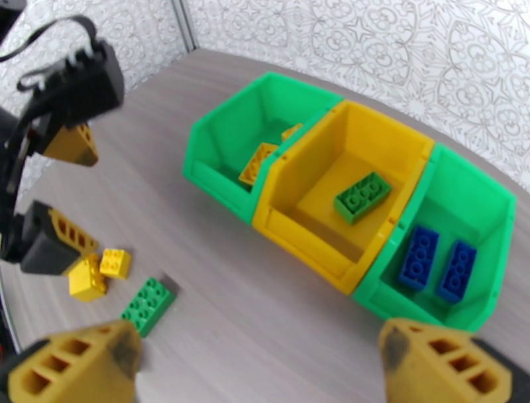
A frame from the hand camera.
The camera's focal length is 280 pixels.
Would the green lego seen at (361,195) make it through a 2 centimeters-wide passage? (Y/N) N
